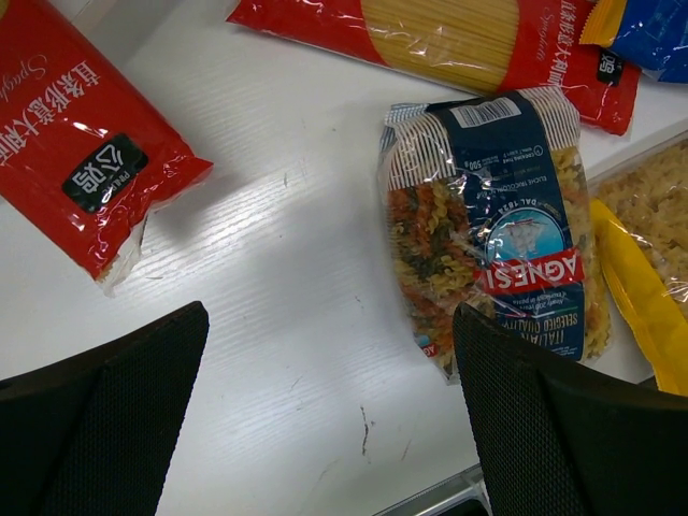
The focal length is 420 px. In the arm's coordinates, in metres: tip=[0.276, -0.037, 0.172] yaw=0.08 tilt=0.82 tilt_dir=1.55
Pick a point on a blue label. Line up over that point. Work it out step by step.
Blue label: at (531, 263)
Going straight down, the gripper lands at: (312, 269)
Offset right in the picture ≈ 0.133 m
Offset up in the picture ≈ 0.008 m
Picture right, in the arm's axes = (cos(yaw), sin(yaw)) = (cos(0.08), sin(0.08)) = (0.997, 0.080)
Picture up, in the arm's axes = (-sin(yaw), cos(yaw)) = (-0.080, 0.997)
Move = offset right × picture right + offset up × picture up = 0.133 × (0.997, 0.080) + 0.008 × (-0.080, 0.997) = (0.132, 0.019) m
Target = tip + move = (0.276, -0.037) + (0.132, 0.019) = (0.408, -0.018) m
Distance to move = √(0.132² + 0.019²) = 0.133 m
Lined up before the move (within 0.02 m)? 0.133 ≥ 0.02, so no
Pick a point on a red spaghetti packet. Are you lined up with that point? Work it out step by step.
Red spaghetti packet: at (91, 158)
Going straight down, the gripper lands at: (312, 269)
Offset right in the picture ≈ -0.107 m
Offset up in the picture ≈ 0.061 m
Picture right, in the arm's axes = (cos(yaw), sin(yaw)) = (cos(0.08), sin(0.08)) = (0.997, 0.080)
Picture up, in the arm's axes = (-sin(yaw), cos(yaw)) = (-0.080, 0.997)
Move = offset right × picture right + offset up × picture up = -0.107 × (0.997, 0.080) + 0.061 × (-0.080, 0.997) = (-0.112, 0.052) m
Target = tip + move = (0.276, -0.037) + (-0.112, 0.052) = (0.164, 0.015) m
Distance to move = √((-0.112)² + 0.052²) = 0.123 m
Lined up (within 0.02 m)? 0.123 ≥ 0.02, so no
